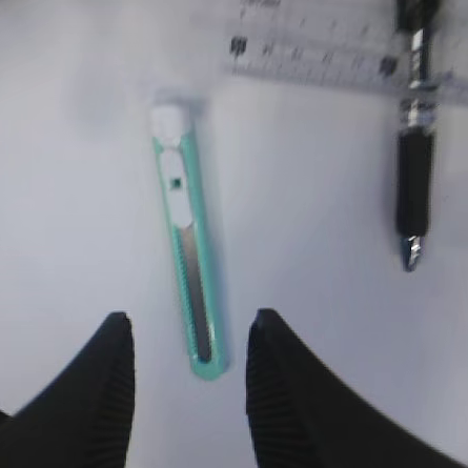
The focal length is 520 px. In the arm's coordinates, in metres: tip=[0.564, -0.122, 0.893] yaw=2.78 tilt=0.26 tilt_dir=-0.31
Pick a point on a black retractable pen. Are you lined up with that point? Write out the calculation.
Black retractable pen: at (412, 169)
Going straight down, the gripper lands at: (244, 180)
Gap right in the image ≈ 0.060 m
Gap up in the image ≈ 0.013 m
Image right, in the arm's axes = (cos(yaw), sin(yaw)) = (cos(2.78), sin(2.78)) = (-0.935, 0.354)
Image up, in the arm's axes = (-sin(yaw), cos(yaw)) = (-0.354, -0.935)
Move = gap right × image right + gap up × image up = 0.060 × (-0.935, 0.354) + 0.013 × (-0.354, -0.935) = (-0.061, 0.009) m
Target = tip + move = (0.564, -0.122) + (-0.061, 0.009) = (0.503, -0.113) m
Length of the move = √((-0.061)² + 0.009²) = 0.062 m
Lined up (within 0.02 m)? 0.062 ≥ 0.02, so no
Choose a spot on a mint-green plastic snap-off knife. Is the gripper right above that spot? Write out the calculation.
Mint-green plastic snap-off knife: at (176, 150)
Going straight down, the gripper lands at: (244, 180)
Gap right in the image ≈ -0.026 m
Gap up in the image ≈ 0.013 m
Image right, in the arm's axes = (cos(yaw), sin(yaw)) = (cos(2.78), sin(2.78)) = (-0.935, 0.354)
Image up, in the arm's axes = (-sin(yaw), cos(yaw)) = (-0.354, -0.935)
Move = gap right × image right + gap up × image up = -0.026 × (-0.935, 0.354) + 0.013 × (-0.354, -0.935) = (0.020, -0.021) m
Target = tip + move = (0.564, -0.122) + (0.020, -0.021) = (0.584, -0.143) m
Length of the move = √(0.020² + (-0.021)²) = 0.029 m
Lined up (within 0.02 m)? 0.029 ≥ 0.02, so no
